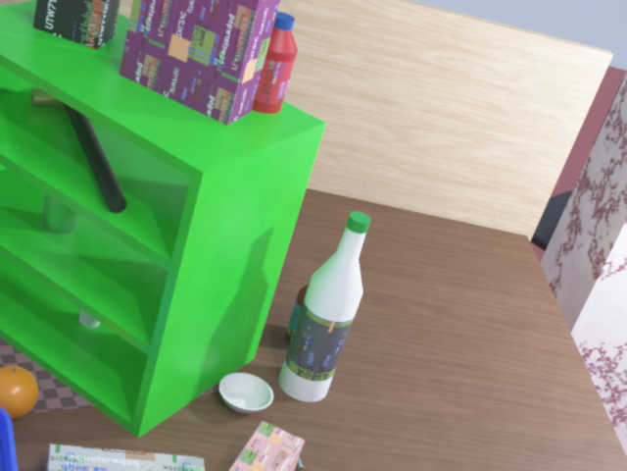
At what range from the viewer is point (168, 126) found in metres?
1.239

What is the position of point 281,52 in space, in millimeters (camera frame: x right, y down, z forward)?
(-40, -232, 1305)

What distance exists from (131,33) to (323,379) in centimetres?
56.6

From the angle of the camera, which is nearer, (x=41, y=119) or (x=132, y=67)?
(x=132, y=67)

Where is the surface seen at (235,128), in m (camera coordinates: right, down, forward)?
(-0.098, -0.134, 1.286)

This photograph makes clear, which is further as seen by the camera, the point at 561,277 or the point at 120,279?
the point at 561,277

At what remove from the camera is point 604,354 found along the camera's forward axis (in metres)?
2.238

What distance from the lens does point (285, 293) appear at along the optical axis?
175.1 cm

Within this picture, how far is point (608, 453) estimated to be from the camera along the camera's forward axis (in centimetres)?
161.5

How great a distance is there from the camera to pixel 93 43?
4.494 ft

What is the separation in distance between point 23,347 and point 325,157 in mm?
829

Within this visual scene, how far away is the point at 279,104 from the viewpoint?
4.440 feet

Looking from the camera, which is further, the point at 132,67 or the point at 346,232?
the point at 346,232

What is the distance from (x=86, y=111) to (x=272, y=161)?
9.32 inches

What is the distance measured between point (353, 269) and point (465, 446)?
33.5cm

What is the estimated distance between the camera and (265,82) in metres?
1.324

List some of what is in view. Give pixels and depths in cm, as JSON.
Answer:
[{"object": "hammer", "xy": [89, 150], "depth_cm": 136.5}, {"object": "bowl", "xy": [245, 392], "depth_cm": 149.2}]

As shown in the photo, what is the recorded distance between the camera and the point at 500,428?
159.4 cm
